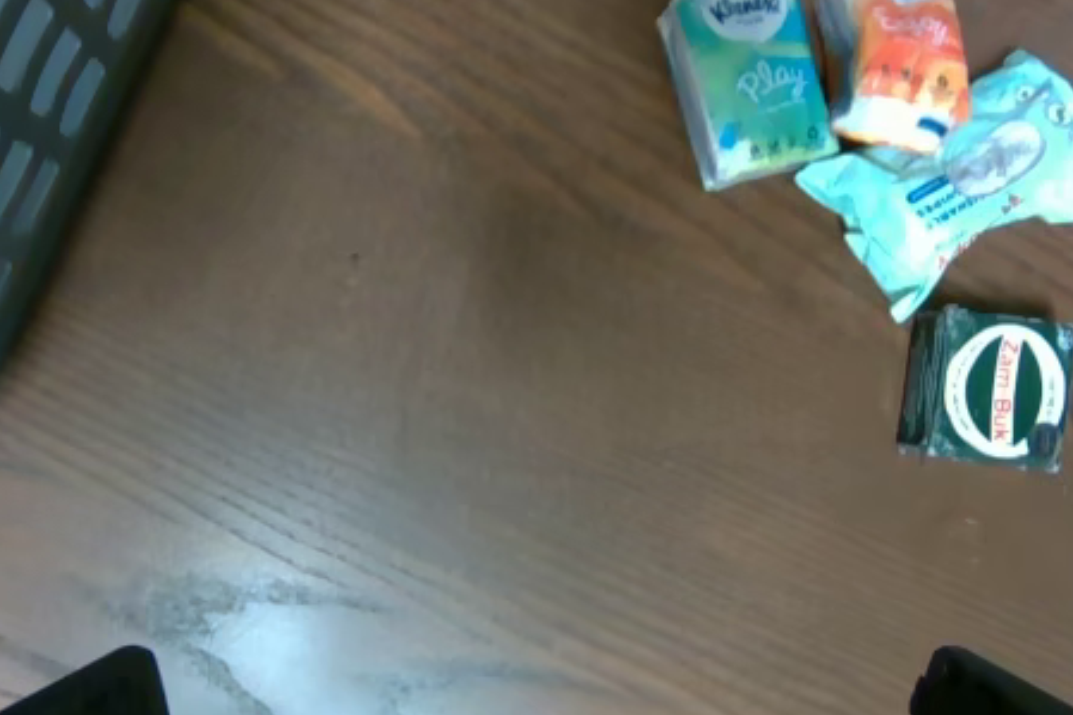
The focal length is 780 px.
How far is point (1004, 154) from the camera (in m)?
0.306
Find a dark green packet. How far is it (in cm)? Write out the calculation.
Pixel: (992, 359)
Edges: (905, 376), (1066, 398)
Size in pixels = sqrt((1066 - 905)^2 + (398 - 376)^2) = 162 px
Real size: about 6.5 cm
Depth = focal length * real size / size in pixels = 780 * 6.5 / 162 = 31.3 cm
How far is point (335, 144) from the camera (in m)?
0.309
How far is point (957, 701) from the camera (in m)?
0.087
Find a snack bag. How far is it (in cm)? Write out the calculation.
Pixel: (892, 32)
Edges: (844, 75), (965, 58)
Size in pixels = sqrt((965 - 844)^2 + (75 - 58)^2) = 122 px
Real size: about 4.7 cm
Depth = focal length * real size / size in pixels = 780 * 4.7 / 122 = 30.0 cm
